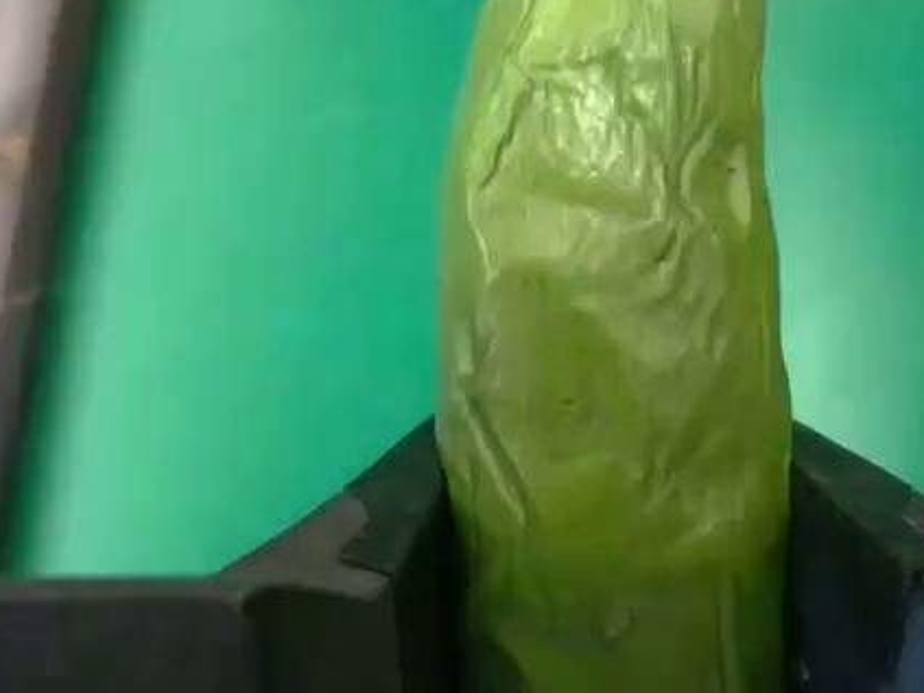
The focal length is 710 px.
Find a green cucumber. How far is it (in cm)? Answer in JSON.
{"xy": [612, 300], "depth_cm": 7.2}
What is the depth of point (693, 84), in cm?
7.6
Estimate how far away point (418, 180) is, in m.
0.288
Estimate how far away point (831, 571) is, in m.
0.073
